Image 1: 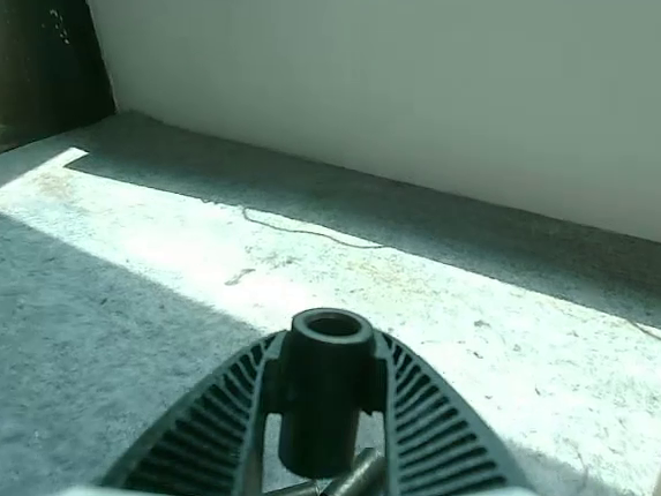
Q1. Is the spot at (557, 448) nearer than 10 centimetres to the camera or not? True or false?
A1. false

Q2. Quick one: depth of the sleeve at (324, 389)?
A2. 11.5 centimetres

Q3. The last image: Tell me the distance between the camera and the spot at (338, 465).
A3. 12.4 centimetres

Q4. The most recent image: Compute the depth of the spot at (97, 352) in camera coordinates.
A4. 34.9 centimetres

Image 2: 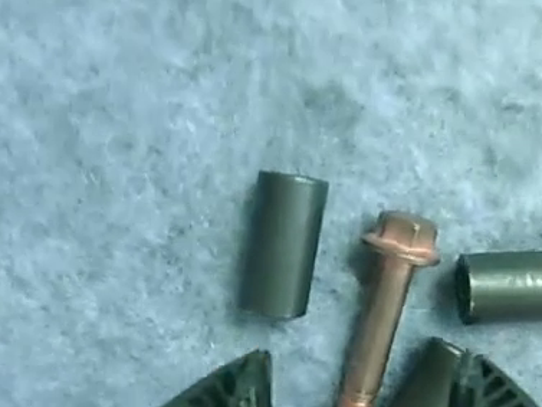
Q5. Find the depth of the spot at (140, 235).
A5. 17.2 centimetres

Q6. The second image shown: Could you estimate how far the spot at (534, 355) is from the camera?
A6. 16.5 centimetres

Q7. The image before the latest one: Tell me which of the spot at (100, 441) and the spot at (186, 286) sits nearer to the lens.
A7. the spot at (100, 441)

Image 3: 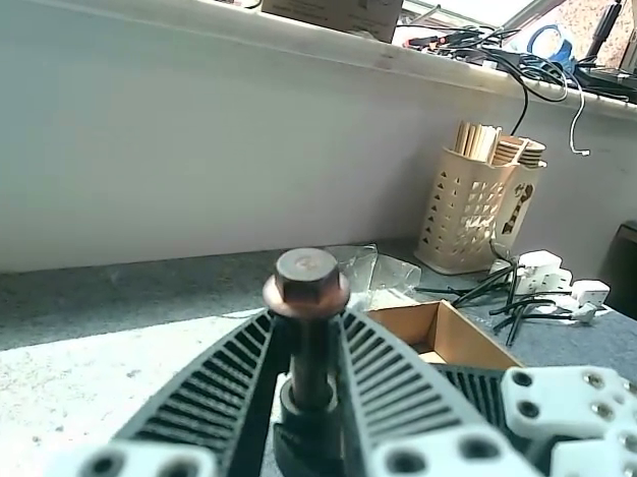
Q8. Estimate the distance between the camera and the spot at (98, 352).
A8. 35.6 centimetres

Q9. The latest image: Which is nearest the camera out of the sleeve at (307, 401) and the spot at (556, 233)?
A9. the sleeve at (307, 401)

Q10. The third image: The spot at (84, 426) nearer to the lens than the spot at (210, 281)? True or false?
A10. true

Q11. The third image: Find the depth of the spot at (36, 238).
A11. 43.6 centimetres

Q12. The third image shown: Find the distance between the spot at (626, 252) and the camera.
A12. 117.4 centimetres

